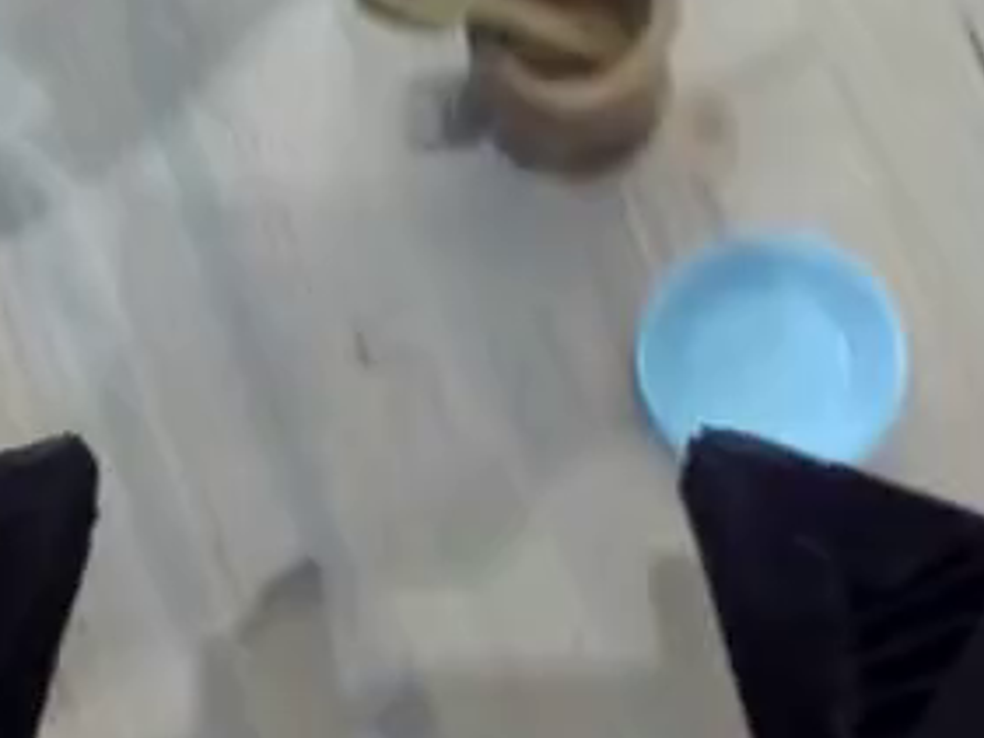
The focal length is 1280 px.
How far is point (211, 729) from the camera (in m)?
0.39
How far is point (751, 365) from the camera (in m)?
0.39
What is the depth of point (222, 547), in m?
0.40
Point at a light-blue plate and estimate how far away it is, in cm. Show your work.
Position in the image: (768, 355)
Edges: (639, 334), (904, 356)
Span in the image = sqrt((904 - 639)^2 + (356 - 334)^2) = 266 px
Actual span ≈ 7.7 cm
Depth = focal length * actual span / span in the image = 1280 * 7.7 / 266 = 37.1 cm
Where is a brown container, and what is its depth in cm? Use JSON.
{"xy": [572, 117], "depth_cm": 35.1}
